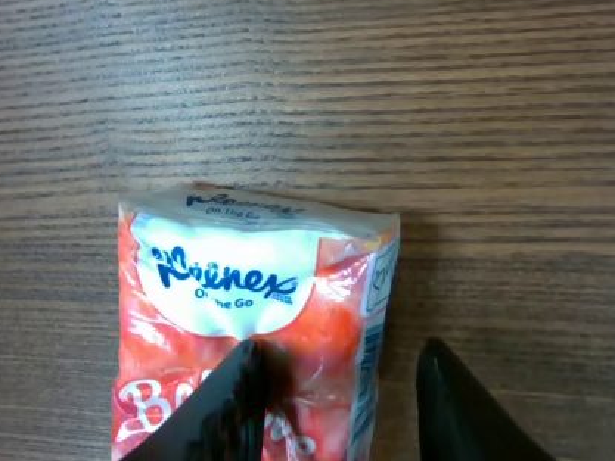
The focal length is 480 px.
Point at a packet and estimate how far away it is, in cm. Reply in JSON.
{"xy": [249, 264], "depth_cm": 9.1}
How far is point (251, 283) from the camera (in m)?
0.091
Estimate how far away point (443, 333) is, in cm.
10.9
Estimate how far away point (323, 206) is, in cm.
10.8
